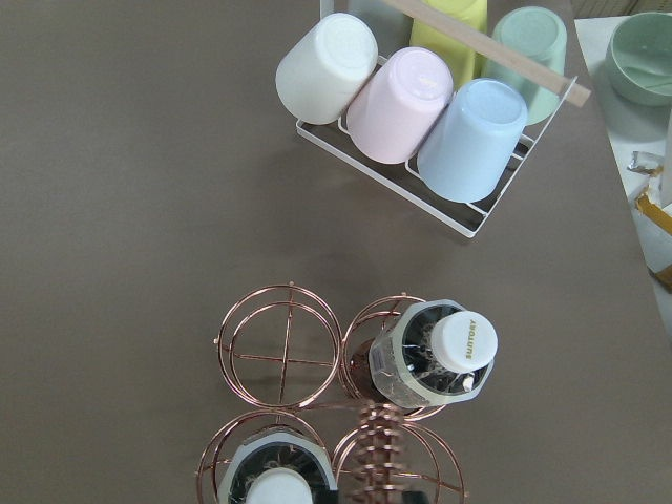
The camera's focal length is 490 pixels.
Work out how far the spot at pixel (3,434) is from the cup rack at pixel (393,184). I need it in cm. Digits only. 44.9
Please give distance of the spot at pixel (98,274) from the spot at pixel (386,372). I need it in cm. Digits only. 32.5
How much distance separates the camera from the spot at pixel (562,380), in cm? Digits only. 46.2
